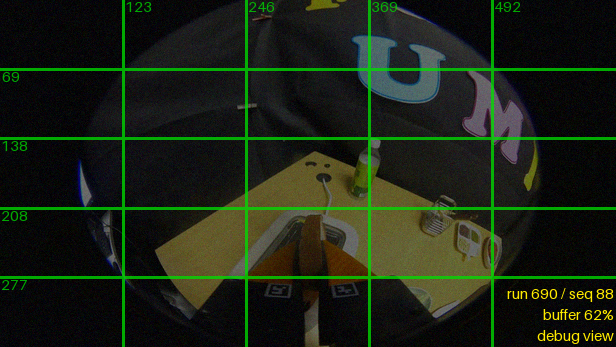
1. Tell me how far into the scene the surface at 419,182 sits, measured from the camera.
Around 52.1 centimeters.
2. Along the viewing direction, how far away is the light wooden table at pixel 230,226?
Around 35.2 centimeters.
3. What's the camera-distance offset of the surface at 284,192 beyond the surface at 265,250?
Around 31.4 centimeters.
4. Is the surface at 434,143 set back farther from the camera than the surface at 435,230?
Yes.
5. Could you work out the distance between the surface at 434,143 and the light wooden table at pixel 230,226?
Around 69.8 centimeters.
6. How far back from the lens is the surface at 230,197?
Around 83.5 centimeters.
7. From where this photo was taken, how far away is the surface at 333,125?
Around 61.5 centimeters.
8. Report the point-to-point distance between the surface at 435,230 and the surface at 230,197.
Around 98.5 centimeters.
